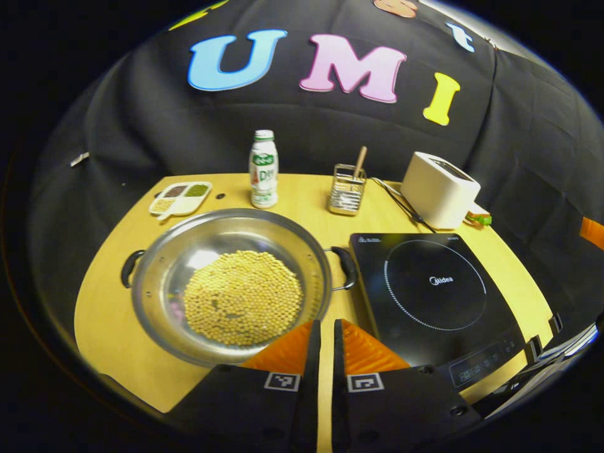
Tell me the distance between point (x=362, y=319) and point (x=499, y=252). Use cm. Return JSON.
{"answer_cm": 53.7}

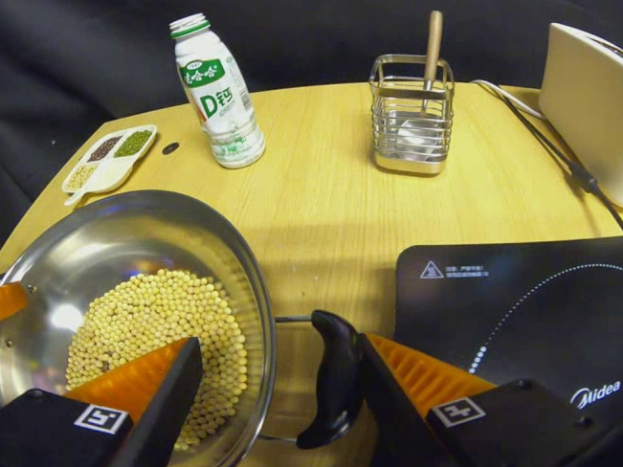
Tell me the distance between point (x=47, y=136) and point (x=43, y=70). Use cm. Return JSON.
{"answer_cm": 23.7}

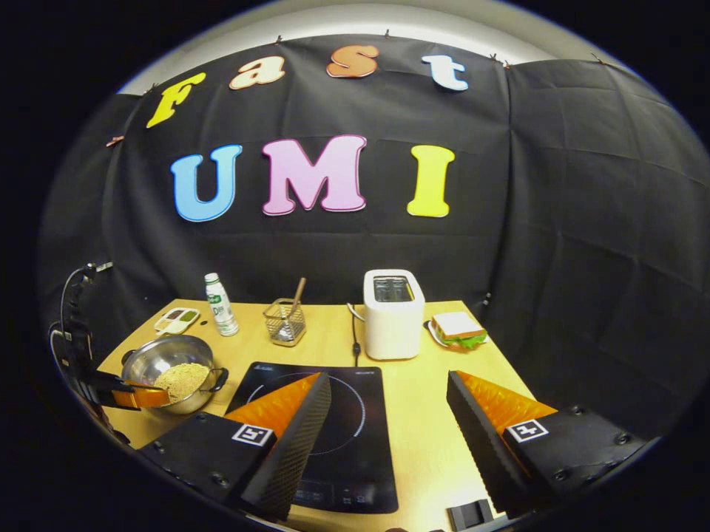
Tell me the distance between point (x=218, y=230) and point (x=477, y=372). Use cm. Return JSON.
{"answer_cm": 101.7}

